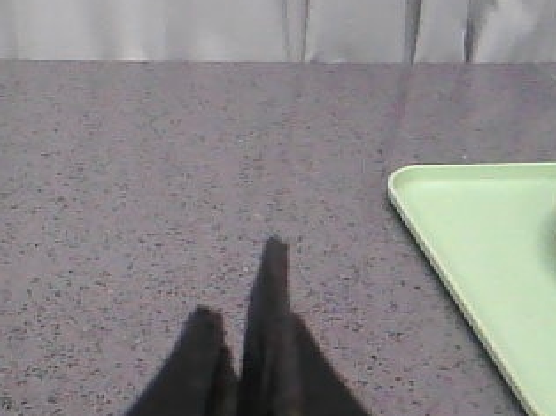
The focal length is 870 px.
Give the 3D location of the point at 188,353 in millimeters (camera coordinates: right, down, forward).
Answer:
(-11, 18, 109)

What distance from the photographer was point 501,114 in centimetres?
73.8

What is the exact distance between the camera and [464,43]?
850 millimetres

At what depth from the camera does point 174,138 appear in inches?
25.22

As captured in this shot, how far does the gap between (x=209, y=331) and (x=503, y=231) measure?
46.5 centimetres

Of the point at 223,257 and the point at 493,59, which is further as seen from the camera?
the point at 493,59

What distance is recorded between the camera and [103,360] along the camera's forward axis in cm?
42.1

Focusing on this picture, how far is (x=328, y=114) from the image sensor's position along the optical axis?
706 millimetres

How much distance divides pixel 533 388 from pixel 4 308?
0.878 feet

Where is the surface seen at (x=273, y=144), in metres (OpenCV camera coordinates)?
(-0.003, -0.048, 0.649)

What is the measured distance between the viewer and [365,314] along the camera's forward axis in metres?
0.471

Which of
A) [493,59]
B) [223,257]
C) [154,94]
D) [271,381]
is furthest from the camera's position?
[493,59]

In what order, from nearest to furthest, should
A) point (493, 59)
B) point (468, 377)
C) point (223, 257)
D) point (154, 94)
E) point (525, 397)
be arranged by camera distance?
point (525, 397), point (468, 377), point (223, 257), point (154, 94), point (493, 59)

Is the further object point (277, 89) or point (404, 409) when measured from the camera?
point (277, 89)

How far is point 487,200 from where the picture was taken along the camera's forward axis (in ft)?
1.931

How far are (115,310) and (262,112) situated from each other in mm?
286

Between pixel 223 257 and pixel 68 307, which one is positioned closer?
pixel 68 307

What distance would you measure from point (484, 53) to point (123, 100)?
366 mm

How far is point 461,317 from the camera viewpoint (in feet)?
1.561

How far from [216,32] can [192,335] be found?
68.7cm

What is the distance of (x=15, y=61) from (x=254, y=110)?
0.727 feet

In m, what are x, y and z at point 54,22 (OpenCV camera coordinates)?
(-0.195, -0.162, 0.746)

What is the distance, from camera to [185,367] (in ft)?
0.342
